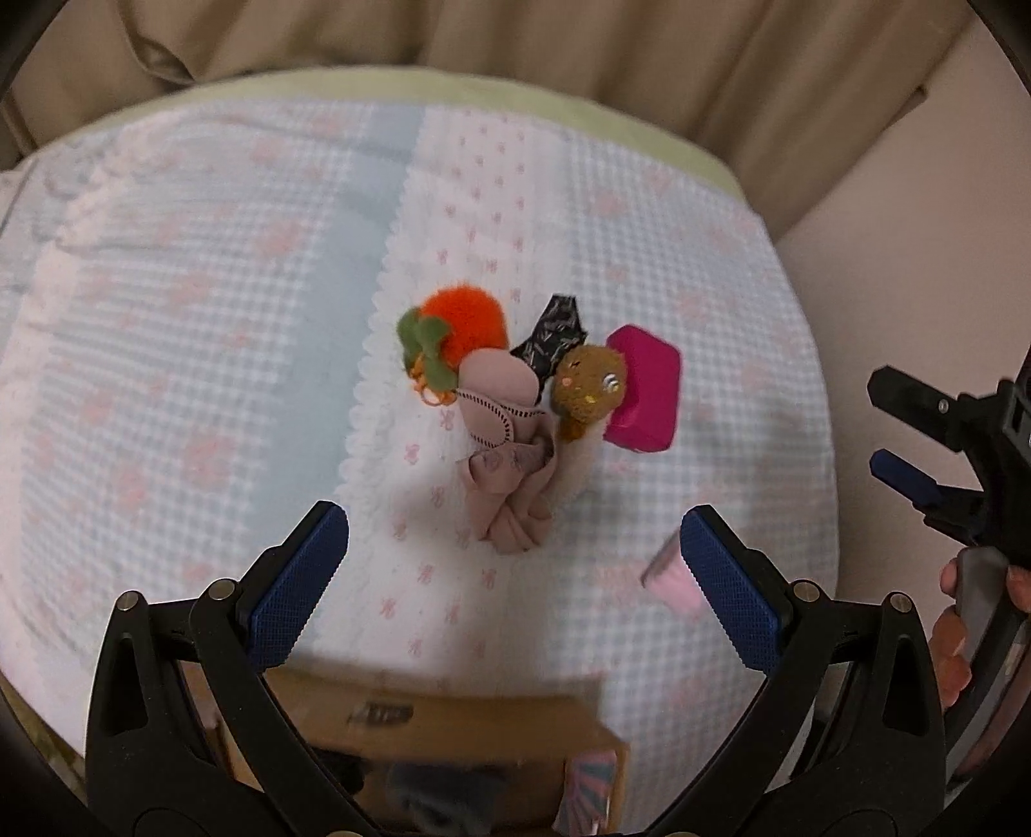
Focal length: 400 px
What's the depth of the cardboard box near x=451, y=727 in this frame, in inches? 7.0 inches
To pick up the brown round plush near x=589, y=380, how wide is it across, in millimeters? 55 millimeters
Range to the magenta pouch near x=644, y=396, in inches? 11.6 inches
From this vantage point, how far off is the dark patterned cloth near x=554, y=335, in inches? 11.9 inches
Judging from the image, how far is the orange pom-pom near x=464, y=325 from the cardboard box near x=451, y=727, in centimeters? 26.5 centimeters
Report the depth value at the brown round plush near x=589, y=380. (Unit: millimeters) 278 millimeters
